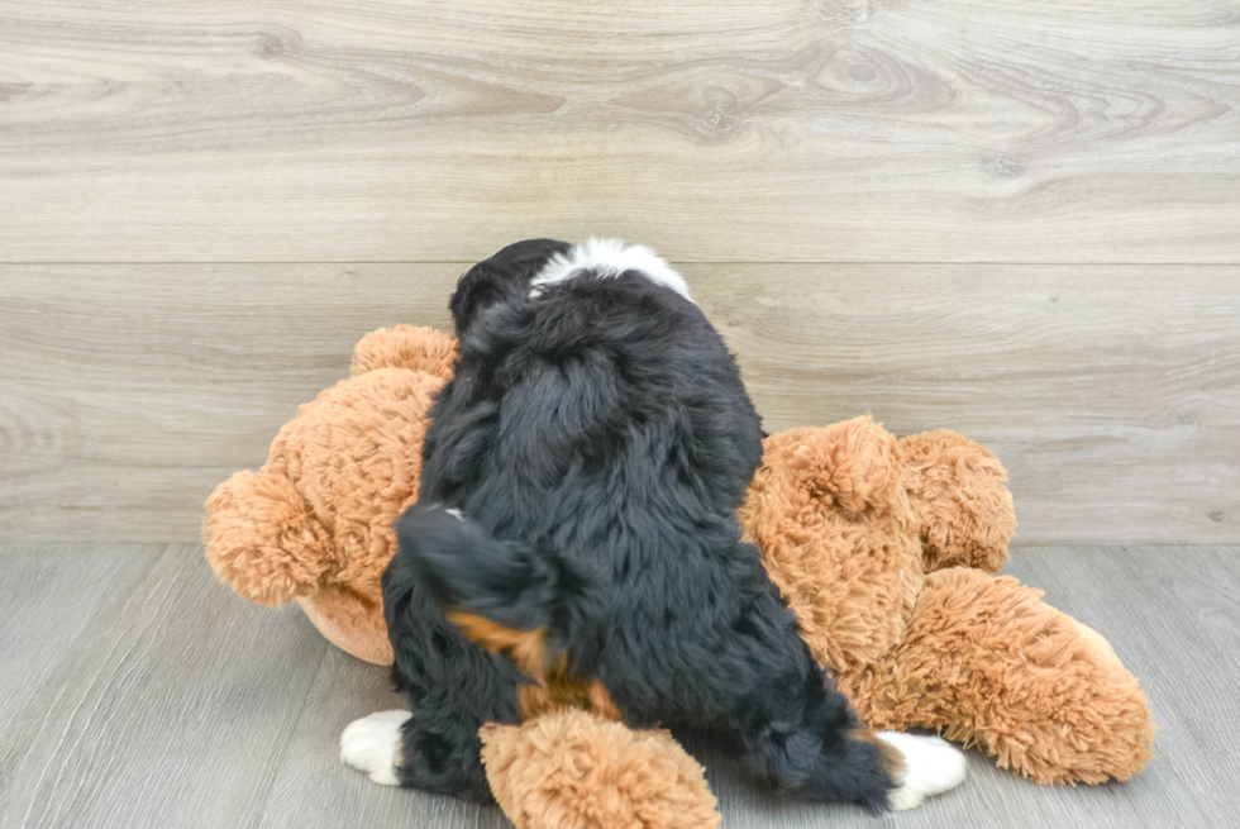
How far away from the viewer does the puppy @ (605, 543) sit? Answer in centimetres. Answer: Approximately 66.3cm.
